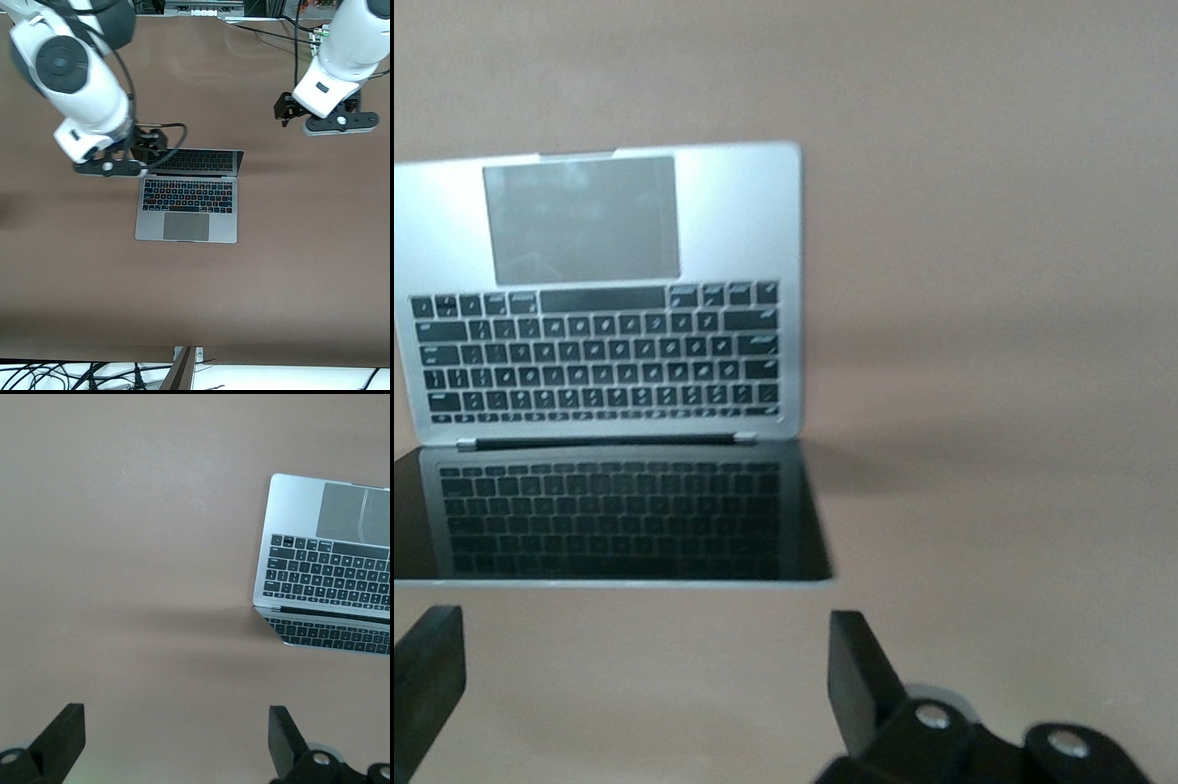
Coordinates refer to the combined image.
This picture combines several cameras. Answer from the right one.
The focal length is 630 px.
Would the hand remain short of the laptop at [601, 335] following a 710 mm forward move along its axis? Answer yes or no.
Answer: No
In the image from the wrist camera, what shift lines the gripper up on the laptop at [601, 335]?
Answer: 55 mm to the left and 67 mm up
